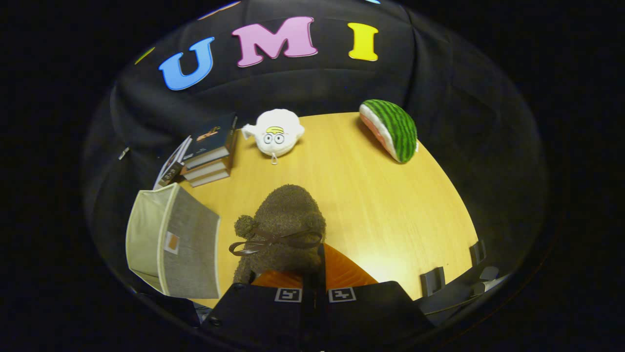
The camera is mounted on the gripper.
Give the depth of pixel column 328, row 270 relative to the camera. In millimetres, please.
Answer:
92
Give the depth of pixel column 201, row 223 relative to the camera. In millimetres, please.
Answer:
275
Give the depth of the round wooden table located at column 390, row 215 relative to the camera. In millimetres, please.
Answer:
330
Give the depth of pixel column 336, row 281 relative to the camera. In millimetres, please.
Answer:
77
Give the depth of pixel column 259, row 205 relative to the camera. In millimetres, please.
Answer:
383
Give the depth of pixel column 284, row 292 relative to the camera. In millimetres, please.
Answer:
61
